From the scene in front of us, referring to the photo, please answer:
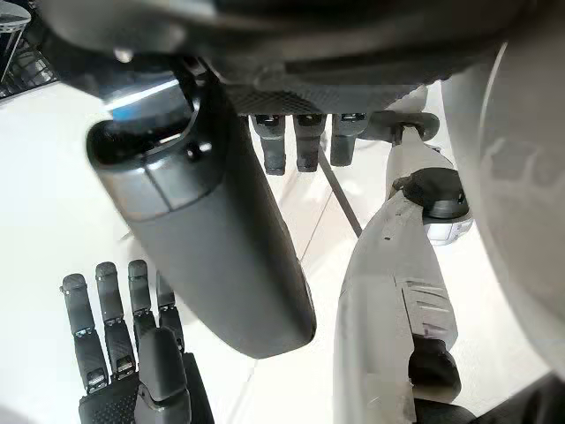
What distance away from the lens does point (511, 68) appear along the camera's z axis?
91 mm

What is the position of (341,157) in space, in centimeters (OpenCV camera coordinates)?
(4.0, -4.1, 17.8)

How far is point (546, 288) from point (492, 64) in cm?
11.9

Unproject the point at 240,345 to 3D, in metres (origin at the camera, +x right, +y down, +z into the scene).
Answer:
(-0.013, 0.042, 0.089)

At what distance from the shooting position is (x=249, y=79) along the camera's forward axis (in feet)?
0.200

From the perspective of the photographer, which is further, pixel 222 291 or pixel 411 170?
pixel 411 170

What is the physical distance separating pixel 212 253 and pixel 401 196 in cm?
32.1

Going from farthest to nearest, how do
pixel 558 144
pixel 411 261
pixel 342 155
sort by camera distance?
pixel 411 261
pixel 342 155
pixel 558 144

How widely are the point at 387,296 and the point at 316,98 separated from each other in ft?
0.717

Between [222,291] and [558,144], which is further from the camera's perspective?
[558,144]

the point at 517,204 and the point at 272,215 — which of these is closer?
the point at 272,215

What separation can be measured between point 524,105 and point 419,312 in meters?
0.170

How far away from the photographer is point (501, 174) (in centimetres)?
13.4

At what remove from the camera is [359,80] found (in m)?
0.066

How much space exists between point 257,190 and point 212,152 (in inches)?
0.49

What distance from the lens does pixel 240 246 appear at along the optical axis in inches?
2.42

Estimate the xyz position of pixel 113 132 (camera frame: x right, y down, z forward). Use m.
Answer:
(-0.032, -0.016, 0.051)

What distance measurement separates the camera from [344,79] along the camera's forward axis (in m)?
0.065

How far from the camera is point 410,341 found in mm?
208

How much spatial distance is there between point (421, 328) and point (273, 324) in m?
0.182

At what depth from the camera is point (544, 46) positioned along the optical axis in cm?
7.1

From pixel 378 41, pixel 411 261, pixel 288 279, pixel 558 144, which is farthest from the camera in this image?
pixel 411 261

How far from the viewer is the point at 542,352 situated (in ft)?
0.481
